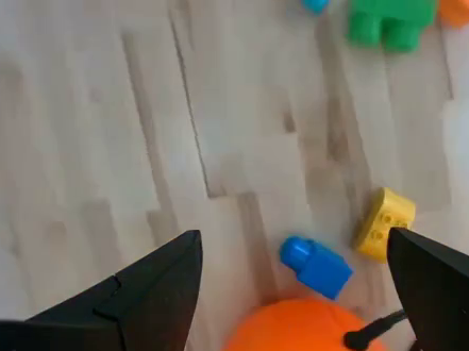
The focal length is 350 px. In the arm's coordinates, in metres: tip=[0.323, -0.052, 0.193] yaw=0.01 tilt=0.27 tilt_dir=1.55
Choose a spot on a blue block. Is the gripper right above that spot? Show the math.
Blue block: pixel (321, 269)
Spot straight below the gripper: (279, 190)
Offset right in the picture ≈ 0.034 m
Offset up in the picture ≈ -0.064 m
Picture right, in the arm's axes = (cos(yaw), sin(yaw)) = (cos(0.01), sin(0.01)) = (1.000, 0.010)
Picture up, in the arm's axes = (-sin(yaw), cos(yaw)) = (-0.010, 1.000)
Move = offset right × picture right + offset up × picture up = 0.034 × (1.000, 0.010) + (-0.064) × (-0.010, 1.000) = (0.035, -0.064) m
Goal = tip + move = (0.323, -0.052) + (0.035, -0.064) = (0.358, -0.116) m
Distance to move = √(0.035² + (-0.064)²) = 0.073 m
Lined up (within 0.02 m)? 0.073 ≥ 0.02, so no
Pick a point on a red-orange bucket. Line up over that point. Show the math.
Red-orange bucket: pixel (284, 349)
Spot straight below the gripper: (279, 190)
Offset right in the picture ≈ 0.000 m
Offset up in the picture ≈ -0.093 m
Picture right, in the arm's axes = (cos(yaw), sin(yaw)) = (cos(0.01), sin(0.01)) = (1.000, 0.010)
Picture up, in the arm's axes = (-sin(yaw), cos(yaw)) = (-0.010, 1.000)
Move = offset right × picture right + offset up × picture up = 0.000 × (1.000, 0.010) + (-0.093) × (-0.010, 1.000) = (0.001, -0.093) m
Goal = tip + move = (0.323, -0.052) + (0.001, -0.093) = (0.324, -0.145) m
Distance to move = √(0.001² + (-0.093)²) = 0.093 m
Lined up to begin with (within 0.02 m)? 0.093 ≥ 0.02, so no
